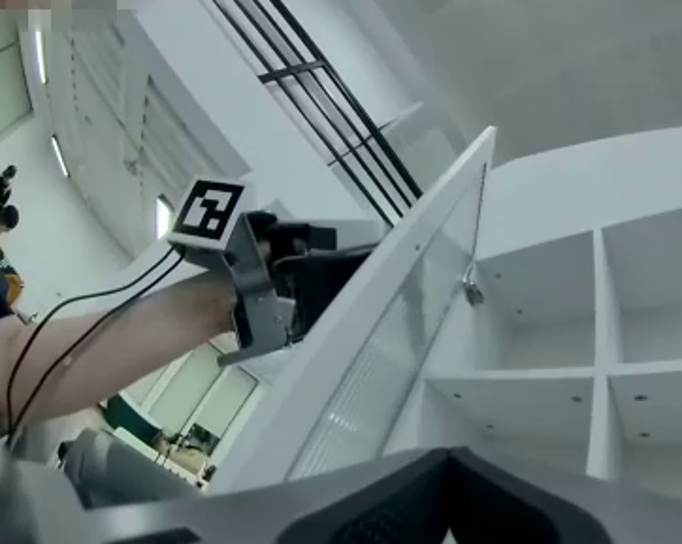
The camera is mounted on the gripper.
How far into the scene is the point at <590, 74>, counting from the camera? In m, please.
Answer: 2.46m.
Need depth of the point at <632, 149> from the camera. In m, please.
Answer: 0.86m.
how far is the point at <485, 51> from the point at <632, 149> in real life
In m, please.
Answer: 3.24m.
